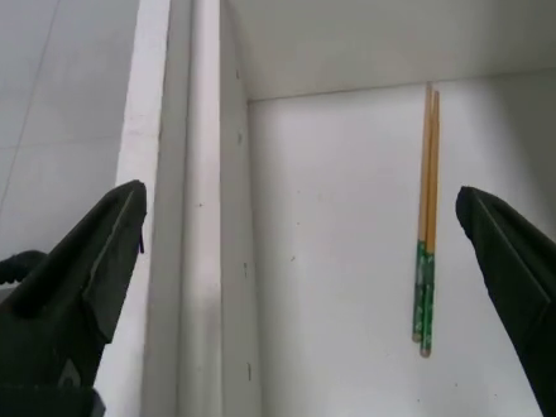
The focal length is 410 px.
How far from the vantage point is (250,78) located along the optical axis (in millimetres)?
367

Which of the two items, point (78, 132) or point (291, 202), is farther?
point (78, 132)

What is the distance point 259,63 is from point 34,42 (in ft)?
3.28

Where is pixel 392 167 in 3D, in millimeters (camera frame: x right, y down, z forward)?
(99, -36, 358)

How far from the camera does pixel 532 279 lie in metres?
0.09

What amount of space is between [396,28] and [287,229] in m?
0.18

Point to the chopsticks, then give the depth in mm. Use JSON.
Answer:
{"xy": [425, 233], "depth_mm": 327}

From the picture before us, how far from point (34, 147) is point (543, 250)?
3.383 feet

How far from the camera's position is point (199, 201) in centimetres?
19.0

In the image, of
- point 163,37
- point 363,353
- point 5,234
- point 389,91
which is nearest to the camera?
point 163,37

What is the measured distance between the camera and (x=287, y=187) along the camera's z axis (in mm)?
356

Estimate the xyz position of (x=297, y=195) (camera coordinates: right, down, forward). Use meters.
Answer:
(0.016, -0.012, 0.352)

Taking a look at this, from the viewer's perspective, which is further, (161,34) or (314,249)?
(314,249)

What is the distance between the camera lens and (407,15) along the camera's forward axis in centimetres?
31.6

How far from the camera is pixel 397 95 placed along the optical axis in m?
0.39

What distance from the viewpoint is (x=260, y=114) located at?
0.39 metres

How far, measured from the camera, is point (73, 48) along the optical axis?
1044 millimetres

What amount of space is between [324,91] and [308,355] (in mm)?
231
